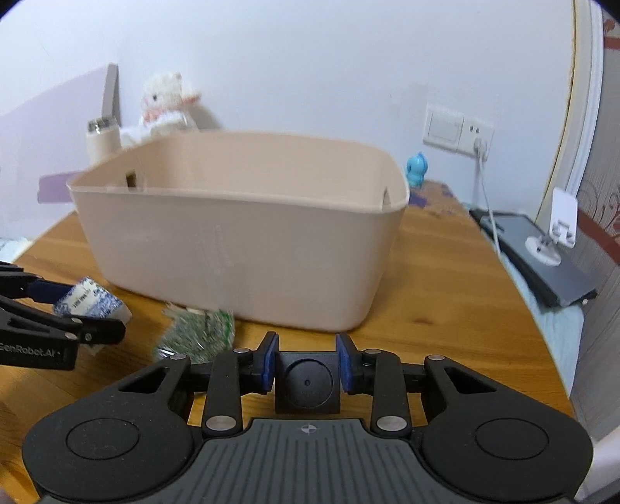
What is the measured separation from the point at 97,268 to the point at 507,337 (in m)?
0.473

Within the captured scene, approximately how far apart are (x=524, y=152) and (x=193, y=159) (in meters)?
0.748

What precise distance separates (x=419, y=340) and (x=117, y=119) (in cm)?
88.4

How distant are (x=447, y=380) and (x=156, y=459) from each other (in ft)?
0.254

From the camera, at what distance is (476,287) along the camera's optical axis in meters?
0.308

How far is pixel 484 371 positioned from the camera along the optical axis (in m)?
0.212

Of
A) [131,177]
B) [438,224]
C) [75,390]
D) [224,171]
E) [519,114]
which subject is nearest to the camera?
[75,390]

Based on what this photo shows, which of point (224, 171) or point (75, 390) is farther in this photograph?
point (224, 171)

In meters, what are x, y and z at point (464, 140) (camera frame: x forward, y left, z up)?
(0.554, -0.369, 0.309)

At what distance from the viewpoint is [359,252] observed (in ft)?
0.580

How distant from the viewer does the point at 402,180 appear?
0.212 m

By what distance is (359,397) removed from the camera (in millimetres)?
191

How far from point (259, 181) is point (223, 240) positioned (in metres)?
0.207

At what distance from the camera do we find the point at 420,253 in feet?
1.170

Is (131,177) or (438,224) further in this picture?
(438,224)

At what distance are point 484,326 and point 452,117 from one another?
0.512 m

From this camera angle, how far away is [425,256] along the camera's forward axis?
351 millimetres

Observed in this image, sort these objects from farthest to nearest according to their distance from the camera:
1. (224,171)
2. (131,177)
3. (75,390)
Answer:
(224,171), (131,177), (75,390)

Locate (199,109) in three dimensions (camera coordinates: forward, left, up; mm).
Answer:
(590, 261, 398)

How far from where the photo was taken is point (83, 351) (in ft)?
0.636

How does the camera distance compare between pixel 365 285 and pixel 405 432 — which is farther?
pixel 365 285

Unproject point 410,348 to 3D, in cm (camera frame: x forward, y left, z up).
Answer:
(23.3, -8.9, -6.5)

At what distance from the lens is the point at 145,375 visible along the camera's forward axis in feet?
0.246
